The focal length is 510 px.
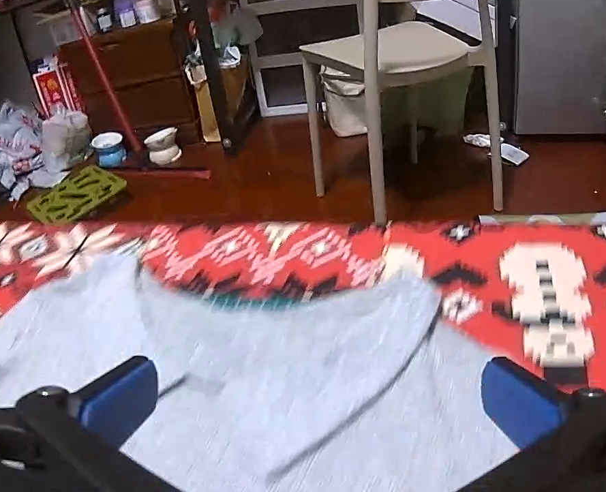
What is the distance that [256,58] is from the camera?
183.5cm

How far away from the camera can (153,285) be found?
0.399 m

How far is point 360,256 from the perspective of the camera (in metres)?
0.406

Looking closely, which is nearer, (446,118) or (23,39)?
(446,118)

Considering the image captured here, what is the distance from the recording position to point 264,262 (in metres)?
0.420

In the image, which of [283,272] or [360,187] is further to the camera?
[360,187]

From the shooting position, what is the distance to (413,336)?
306mm

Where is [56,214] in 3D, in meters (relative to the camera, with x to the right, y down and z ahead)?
(-0.802, -0.100, 1.512)

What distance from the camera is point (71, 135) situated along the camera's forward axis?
183.6 centimetres

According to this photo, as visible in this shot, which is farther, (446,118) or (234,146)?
(234,146)

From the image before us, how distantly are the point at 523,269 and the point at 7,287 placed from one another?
471mm

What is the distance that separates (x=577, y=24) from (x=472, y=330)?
1.360 metres

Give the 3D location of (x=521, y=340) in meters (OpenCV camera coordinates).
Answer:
(0.142, 0.062, 0.305)

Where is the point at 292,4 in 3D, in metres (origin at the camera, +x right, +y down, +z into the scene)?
(-0.045, -0.877, 1.697)

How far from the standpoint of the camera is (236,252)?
1.437ft

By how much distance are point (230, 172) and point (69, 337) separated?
4.363ft

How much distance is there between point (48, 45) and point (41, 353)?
7.447 feet

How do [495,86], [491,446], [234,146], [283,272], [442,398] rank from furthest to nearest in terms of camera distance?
[234,146] > [495,86] > [283,272] > [442,398] > [491,446]

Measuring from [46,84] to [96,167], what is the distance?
563 millimetres

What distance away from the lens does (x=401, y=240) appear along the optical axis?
412mm

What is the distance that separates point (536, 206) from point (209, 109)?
1.163 meters

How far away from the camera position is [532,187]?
131.0 centimetres

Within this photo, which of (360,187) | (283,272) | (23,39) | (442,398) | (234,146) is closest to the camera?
(442,398)
